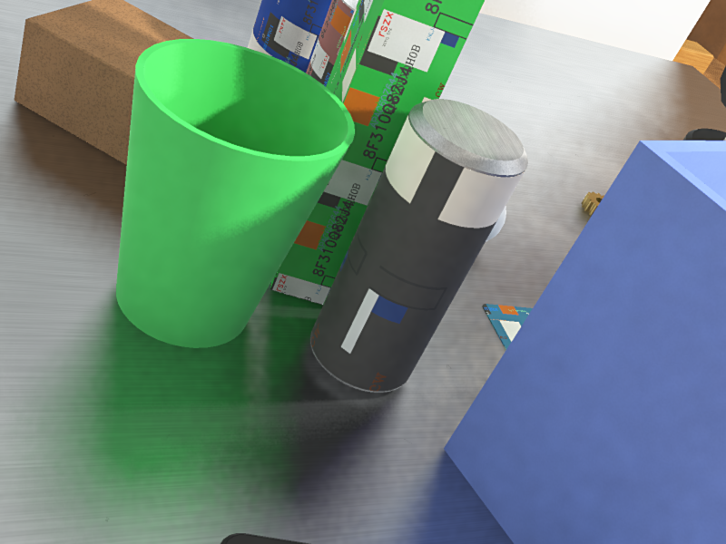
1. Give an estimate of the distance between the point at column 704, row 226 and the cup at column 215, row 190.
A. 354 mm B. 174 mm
B
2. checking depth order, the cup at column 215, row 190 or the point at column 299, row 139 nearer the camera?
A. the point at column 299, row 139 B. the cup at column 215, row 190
B
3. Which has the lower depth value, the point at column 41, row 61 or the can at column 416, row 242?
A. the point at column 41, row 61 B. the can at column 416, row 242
B
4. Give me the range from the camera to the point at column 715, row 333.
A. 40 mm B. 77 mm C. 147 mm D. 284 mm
D
